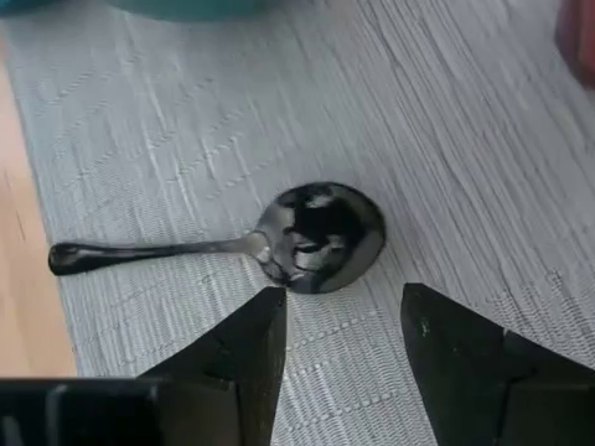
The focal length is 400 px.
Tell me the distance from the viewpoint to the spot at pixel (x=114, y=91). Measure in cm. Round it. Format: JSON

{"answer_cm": 23}

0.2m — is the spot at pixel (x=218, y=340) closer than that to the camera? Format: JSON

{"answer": true}

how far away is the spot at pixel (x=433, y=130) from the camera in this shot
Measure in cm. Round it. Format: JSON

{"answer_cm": 15}

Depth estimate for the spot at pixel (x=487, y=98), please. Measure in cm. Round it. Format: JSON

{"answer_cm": 15}

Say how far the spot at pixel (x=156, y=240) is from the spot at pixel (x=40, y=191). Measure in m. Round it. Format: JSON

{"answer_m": 0.10}

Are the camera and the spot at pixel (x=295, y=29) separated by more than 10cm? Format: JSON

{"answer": true}

